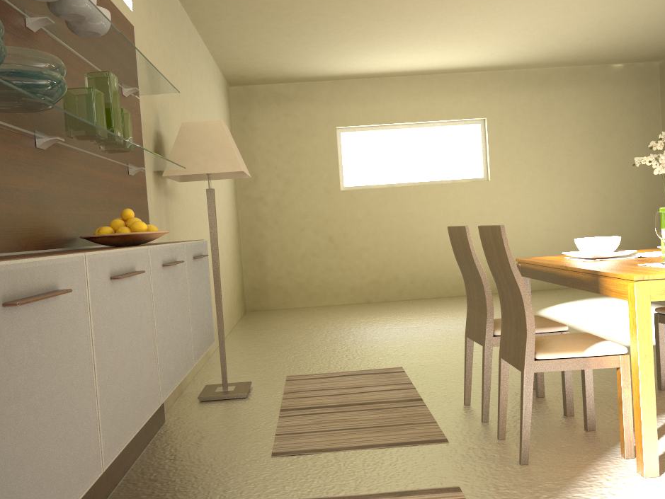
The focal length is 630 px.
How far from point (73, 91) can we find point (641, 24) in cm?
645

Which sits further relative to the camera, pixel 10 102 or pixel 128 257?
pixel 128 257

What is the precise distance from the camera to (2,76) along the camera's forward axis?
1507 mm

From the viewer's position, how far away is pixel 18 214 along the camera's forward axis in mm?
1992

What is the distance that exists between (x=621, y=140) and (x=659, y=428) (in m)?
6.45

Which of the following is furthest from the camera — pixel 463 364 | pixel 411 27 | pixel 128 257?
pixel 411 27

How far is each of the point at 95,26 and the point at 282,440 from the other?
2069 millimetres

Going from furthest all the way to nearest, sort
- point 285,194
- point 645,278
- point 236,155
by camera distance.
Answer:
1. point 285,194
2. point 236,155
3. point 645,278

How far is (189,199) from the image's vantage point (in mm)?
5013

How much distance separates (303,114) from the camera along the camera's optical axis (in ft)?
27.3

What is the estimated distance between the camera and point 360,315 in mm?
7370

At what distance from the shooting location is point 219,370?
4.91 m

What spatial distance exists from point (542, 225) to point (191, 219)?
5.26m

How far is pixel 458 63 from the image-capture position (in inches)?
309

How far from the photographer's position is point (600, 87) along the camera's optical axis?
8.45 m

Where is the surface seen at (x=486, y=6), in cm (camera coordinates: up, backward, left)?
(225, -580, -143)

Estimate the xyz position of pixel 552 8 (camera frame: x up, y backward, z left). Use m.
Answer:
(2.30, -5.96, -2.09)

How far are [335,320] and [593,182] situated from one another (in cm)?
415

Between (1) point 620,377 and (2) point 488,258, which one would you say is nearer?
(1) point 620,377

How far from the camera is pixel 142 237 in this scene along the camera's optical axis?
7.84 ft

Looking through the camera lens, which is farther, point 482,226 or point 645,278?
point 482,226

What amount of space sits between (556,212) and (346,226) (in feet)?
9.36

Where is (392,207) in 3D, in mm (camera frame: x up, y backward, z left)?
(569, -8411, -807)
